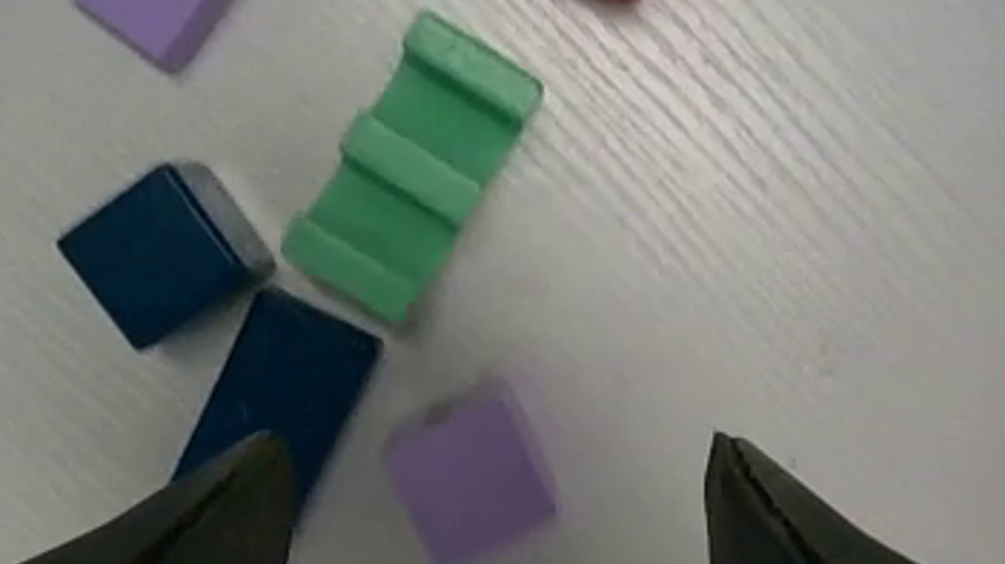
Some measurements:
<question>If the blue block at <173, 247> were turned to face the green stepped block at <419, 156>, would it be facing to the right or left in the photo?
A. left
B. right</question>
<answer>B</answer>
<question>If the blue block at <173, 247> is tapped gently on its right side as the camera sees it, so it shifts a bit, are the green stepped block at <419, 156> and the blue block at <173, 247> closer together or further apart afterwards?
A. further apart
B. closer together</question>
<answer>A</answer>
